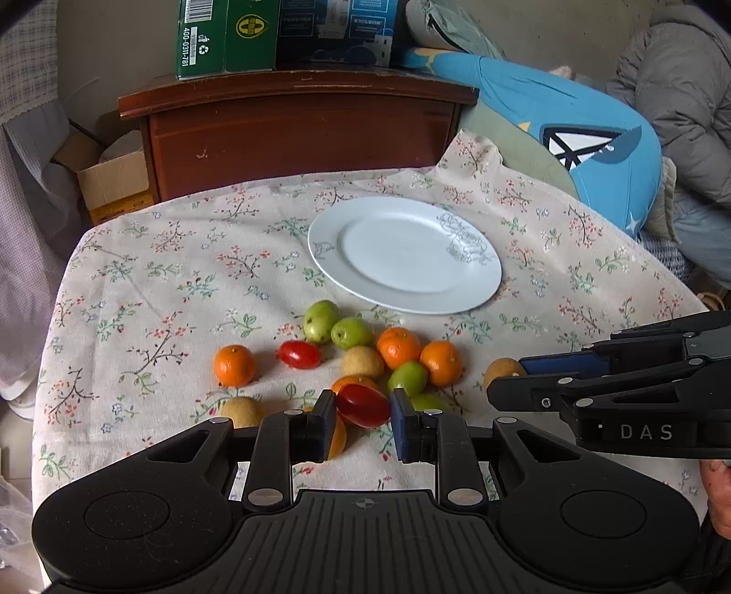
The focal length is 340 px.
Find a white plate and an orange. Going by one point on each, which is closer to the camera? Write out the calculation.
White plate: at (402, 254), depth: about 35.0 cm
Orange: at (440, 357), depth: about 23.1 cm
Depths: 23.1 < 35.0
Closer: orange
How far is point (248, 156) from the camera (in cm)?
38.0
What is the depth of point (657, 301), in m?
0.287
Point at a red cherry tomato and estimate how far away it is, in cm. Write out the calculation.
Location: (295, 353)
Opposite edges: (276, 355), (320, 355)
Apparent span = 320 - 276 = 44 px
True span: about 3.2 cm
Distance = focal length * true span / apparent span = 340 * 3.2 / 44 = 24.7 cm
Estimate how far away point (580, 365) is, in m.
0.162
